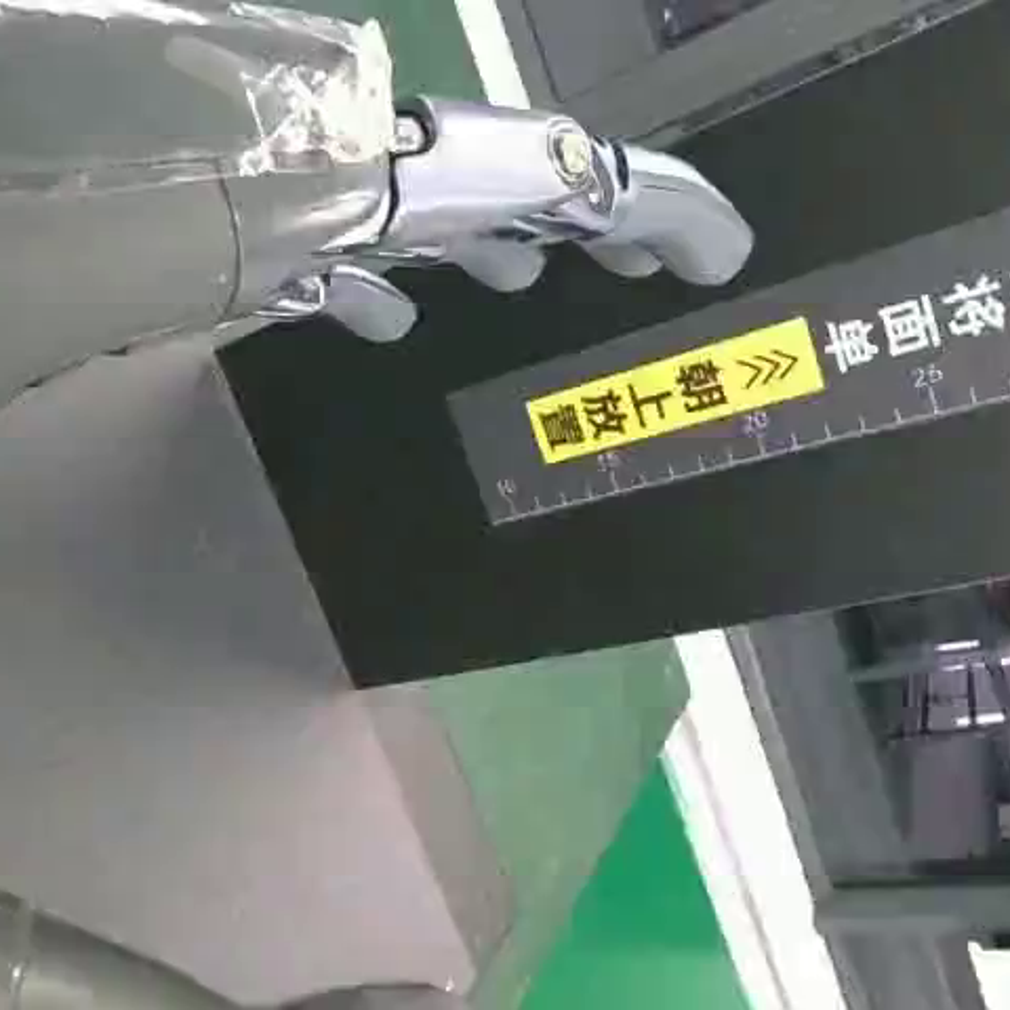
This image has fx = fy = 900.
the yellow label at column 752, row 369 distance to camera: 26.6 centimeters
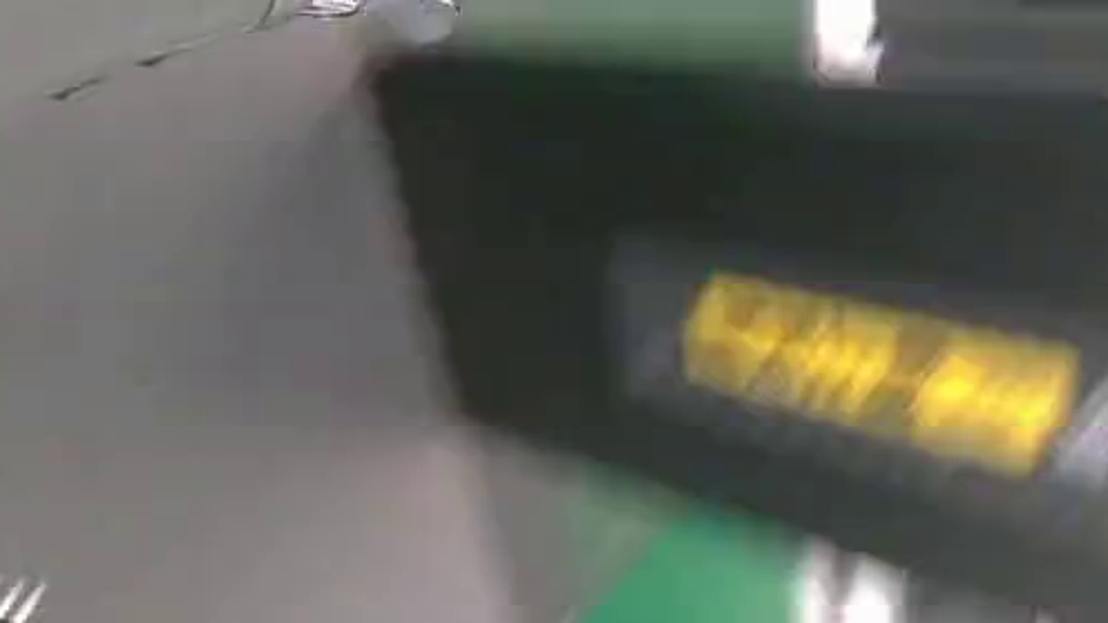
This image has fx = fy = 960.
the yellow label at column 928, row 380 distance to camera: 23.1 centimeters
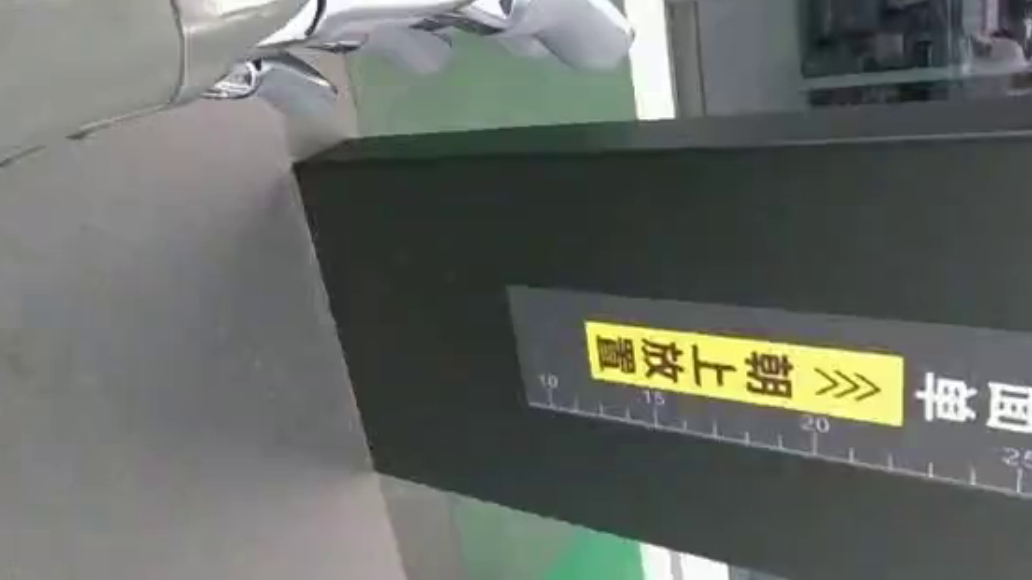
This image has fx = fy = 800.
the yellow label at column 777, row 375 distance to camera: 23.3 centimeters
